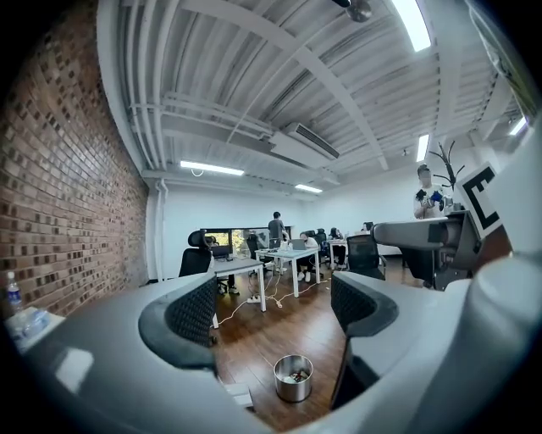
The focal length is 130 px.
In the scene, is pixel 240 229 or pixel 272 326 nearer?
pixel 272 326

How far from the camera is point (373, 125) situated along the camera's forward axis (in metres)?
1.759

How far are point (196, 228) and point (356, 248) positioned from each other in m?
3.544

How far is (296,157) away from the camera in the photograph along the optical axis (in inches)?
96.56

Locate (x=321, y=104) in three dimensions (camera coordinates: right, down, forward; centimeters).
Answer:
(72.9, -162.9, 152.0)

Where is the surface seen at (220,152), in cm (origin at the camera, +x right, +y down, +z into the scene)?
(-114.5, -131.9, 252.6)

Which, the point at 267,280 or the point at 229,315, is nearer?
the point at 229,315

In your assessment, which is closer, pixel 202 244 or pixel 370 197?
pixel 202 244

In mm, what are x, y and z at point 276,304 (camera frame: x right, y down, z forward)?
(53, 1429, 1721)

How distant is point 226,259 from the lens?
1.928 meters

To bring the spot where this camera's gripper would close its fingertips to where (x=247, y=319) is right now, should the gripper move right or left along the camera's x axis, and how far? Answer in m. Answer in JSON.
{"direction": "left", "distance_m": 0.339}

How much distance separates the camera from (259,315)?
4.777ft

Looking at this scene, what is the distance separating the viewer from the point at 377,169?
3.225 meters

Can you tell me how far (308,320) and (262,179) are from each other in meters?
3.800

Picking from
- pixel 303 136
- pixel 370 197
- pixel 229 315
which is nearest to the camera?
pixel 229 315

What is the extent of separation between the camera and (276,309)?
158.3 cm

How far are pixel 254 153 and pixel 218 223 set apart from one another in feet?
7.237

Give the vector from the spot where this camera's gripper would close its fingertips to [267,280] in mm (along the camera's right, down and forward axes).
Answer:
(-148, 1567, 2726)

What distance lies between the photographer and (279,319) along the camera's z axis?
1.339 metres

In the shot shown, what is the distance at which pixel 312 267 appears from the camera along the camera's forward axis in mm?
2552

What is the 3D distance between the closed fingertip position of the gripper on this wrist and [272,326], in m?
1.711

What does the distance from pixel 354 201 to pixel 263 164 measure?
10.564 ft

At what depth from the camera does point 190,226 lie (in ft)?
9.639

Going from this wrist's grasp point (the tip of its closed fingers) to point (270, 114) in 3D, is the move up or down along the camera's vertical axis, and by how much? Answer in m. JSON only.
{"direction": "up", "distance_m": 1.582}

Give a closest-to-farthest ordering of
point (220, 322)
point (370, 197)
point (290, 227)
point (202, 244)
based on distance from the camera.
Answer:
1. point (202, 244)
2. point (220, 322)
3. point (370, 197)
4. point (290, 227)

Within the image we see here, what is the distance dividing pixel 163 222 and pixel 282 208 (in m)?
3.912

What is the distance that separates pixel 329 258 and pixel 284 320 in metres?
2.678
